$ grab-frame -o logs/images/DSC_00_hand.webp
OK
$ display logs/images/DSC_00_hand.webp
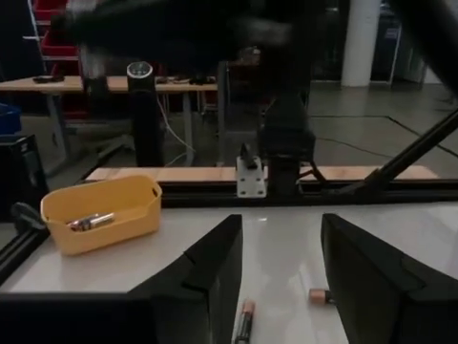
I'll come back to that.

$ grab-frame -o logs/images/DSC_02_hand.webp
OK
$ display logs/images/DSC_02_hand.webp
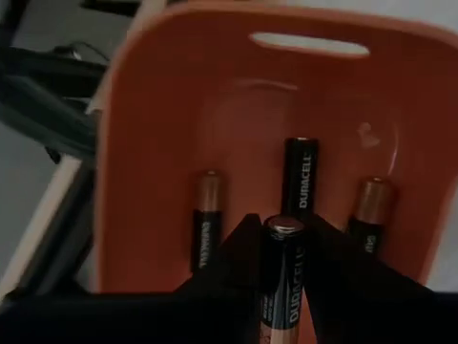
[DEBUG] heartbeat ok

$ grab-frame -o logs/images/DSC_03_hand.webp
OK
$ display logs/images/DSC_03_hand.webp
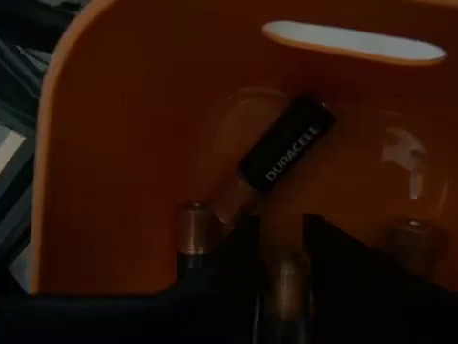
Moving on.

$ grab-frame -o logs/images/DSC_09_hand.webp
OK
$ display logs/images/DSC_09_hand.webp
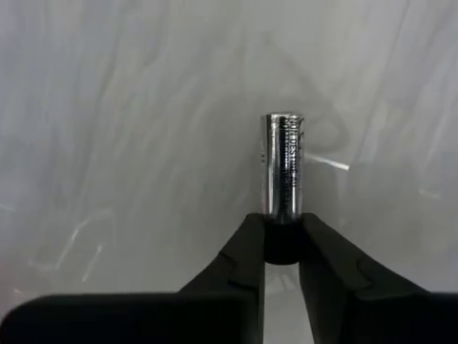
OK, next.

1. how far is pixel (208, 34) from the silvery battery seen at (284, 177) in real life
0.06 meters
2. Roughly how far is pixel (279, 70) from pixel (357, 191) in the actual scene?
0.05 meters
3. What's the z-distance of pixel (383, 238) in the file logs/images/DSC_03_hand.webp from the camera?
0.10 meters
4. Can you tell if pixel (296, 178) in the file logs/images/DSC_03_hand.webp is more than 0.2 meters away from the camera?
no
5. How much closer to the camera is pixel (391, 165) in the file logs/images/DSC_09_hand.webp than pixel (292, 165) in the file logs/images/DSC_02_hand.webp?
0.02 meters
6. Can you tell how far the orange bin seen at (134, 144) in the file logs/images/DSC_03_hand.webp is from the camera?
0.10 meters
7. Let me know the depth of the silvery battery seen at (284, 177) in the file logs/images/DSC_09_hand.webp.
0.10 meters
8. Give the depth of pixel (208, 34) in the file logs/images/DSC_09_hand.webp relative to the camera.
0.11 meters
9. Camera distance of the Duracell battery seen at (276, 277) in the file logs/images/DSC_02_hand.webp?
0.09 meters
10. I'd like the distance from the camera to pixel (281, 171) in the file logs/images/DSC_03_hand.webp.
0.10 meters
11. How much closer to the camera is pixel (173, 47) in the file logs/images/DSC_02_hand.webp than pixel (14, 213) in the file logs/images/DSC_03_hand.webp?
0.03 meters
